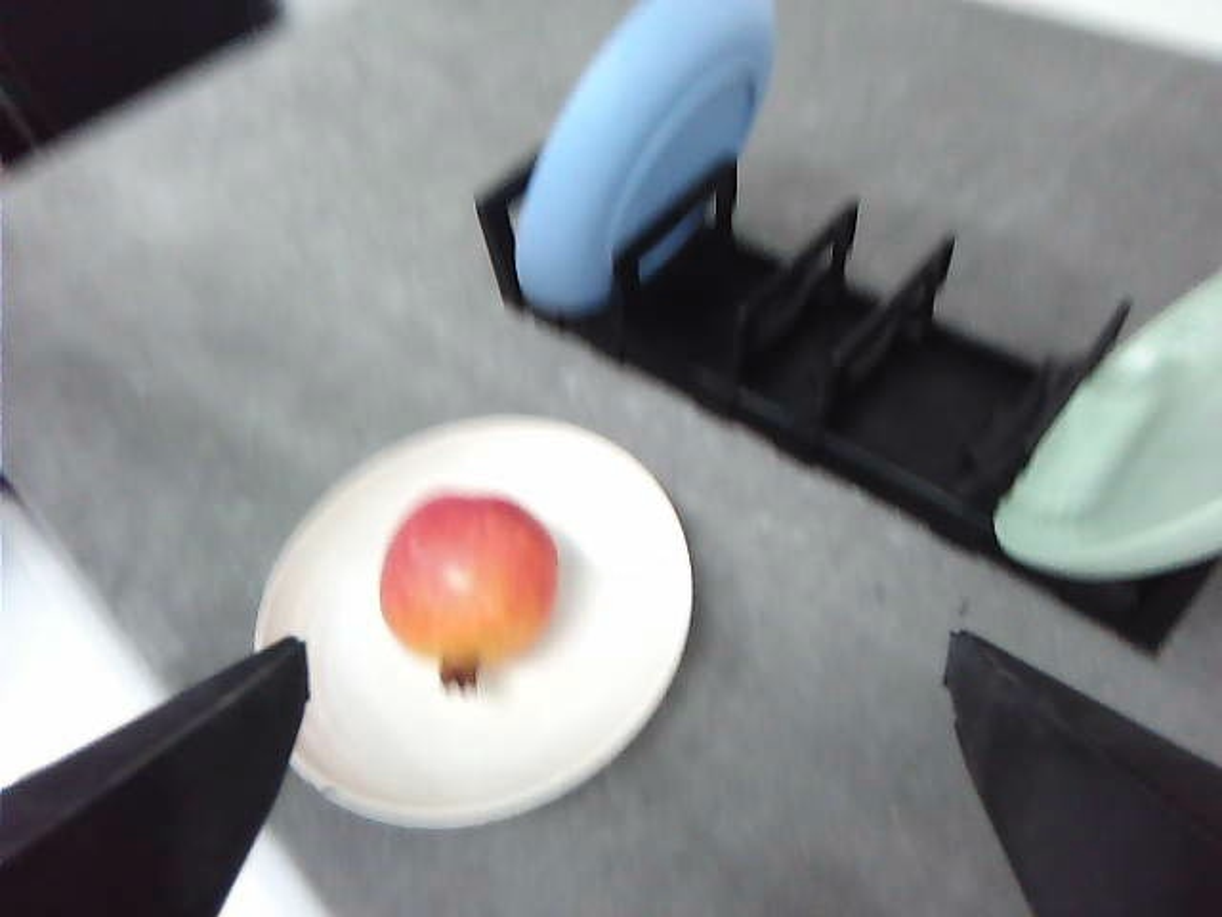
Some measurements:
Estimate the distance that separates the plate at (x=631, y=575) and the fruit at (x=468, y=579).
Answer: About 88 mm.
Can I get the width of the fruit?
Answer: About 78 mm.
Which sits further from the lens, the plate or the fruit?
Answer: The plate.
